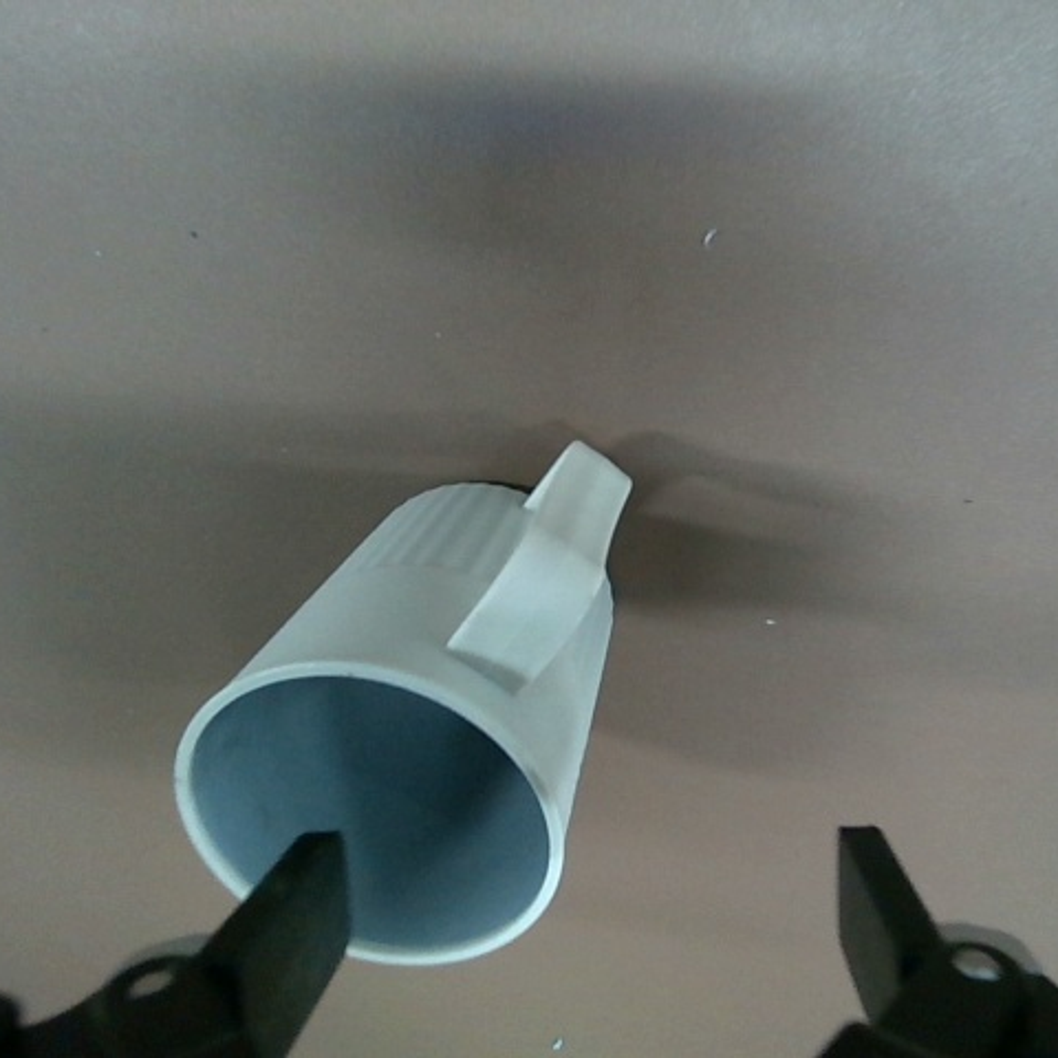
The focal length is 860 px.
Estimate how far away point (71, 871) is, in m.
0.349
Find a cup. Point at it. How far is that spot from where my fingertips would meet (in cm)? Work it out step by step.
Where the fingertips would meet: at (595, 843), depth ≈ 16.4 cm
Cup: at (448, 607), depth ≈ 18.5 cm
Forward = object depth - fingertip depth = 18.5 - 16.4 = 2.1 cm
Right of the fingertips ≈ -3.3 cm
Down from the fingertips ≈ -4.3 cm
Distance = sqrt(forward^2 + right^2 + down^2) = sqrt(2.1^2 + (-3.3)^2 + (-4.3)^2) = 5.8 cm
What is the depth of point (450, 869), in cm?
21.7
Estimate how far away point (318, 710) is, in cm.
23.5
